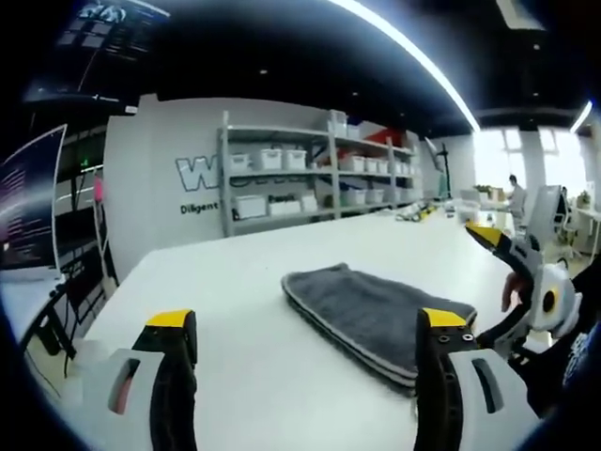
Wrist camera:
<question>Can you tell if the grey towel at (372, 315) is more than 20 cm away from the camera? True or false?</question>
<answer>True.</answer>
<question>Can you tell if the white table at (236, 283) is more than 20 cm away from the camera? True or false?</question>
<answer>True.</answer>
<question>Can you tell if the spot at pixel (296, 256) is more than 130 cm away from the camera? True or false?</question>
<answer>False.</answer>
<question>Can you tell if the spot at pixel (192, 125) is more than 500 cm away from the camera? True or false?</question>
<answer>False.</answer>
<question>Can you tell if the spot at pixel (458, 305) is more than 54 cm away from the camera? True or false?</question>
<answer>False.</answer>
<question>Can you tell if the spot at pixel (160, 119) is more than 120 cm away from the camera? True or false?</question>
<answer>True.</answer>
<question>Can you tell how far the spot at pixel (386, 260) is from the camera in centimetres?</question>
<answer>53.4 cm.</answer>
